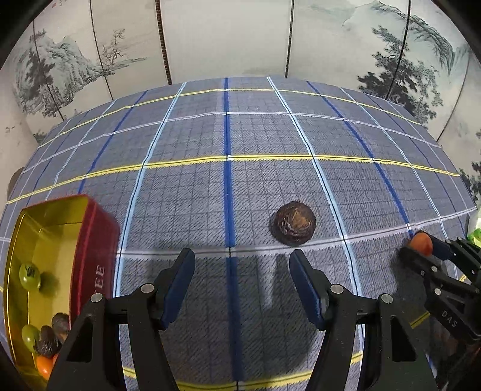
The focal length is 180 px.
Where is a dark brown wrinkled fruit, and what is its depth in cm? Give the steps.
Pixel: (294, 220)
Endpoints: (286, 244), (302, 202)
Apparent size = sqrt((302 - 286)^2 + (244 - 202)^2) = 45 px
Real size ≈ 3.7 cm
Distance = focal length * real size / apparent size = 180 * 3.7 / 45 = 14.8 cm
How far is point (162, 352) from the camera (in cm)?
4.2
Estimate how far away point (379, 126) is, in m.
0.277
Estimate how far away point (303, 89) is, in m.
0.343
